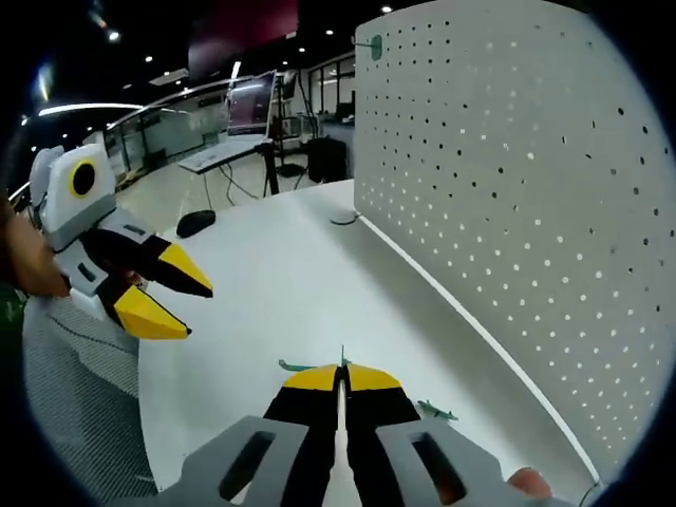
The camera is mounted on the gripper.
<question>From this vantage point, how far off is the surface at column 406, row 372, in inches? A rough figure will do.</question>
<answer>Approximately 8 inches.</answer>
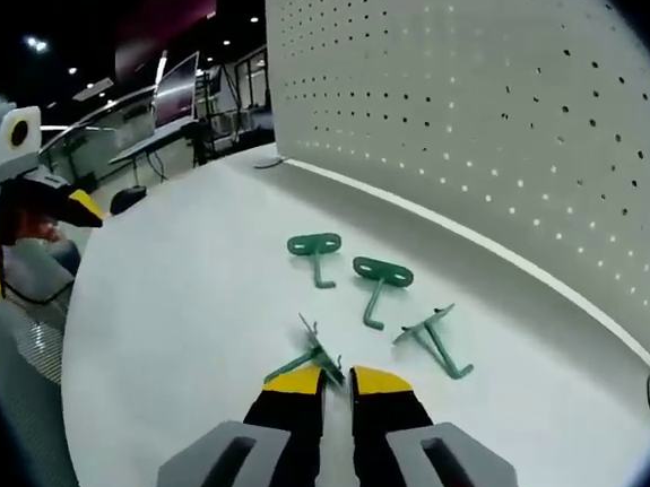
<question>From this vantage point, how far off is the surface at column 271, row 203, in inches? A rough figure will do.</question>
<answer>Approximately 12 inches.</answer>
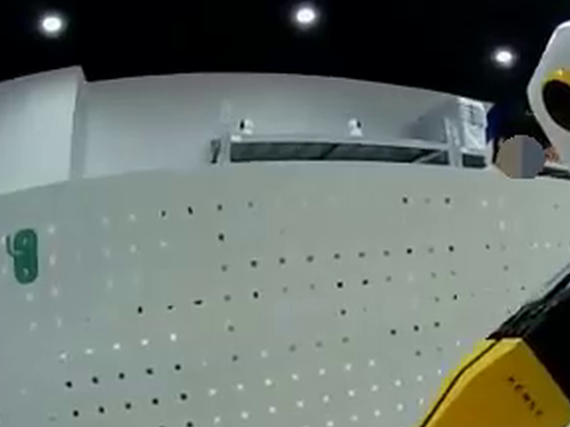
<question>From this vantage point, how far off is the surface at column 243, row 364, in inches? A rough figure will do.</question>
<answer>Approximately 14 inches.</answer>
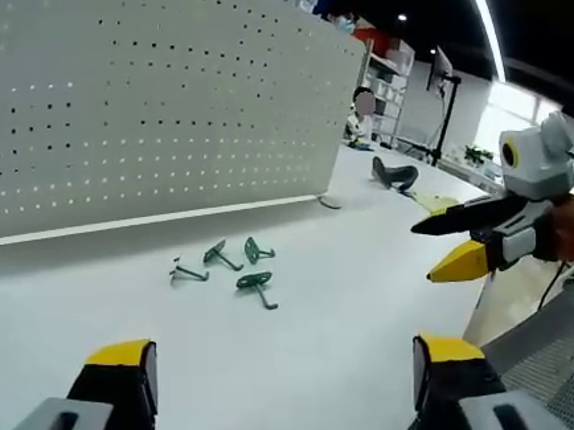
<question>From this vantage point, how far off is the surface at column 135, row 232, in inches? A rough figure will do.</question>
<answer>Approximately 14 inches.</answer>
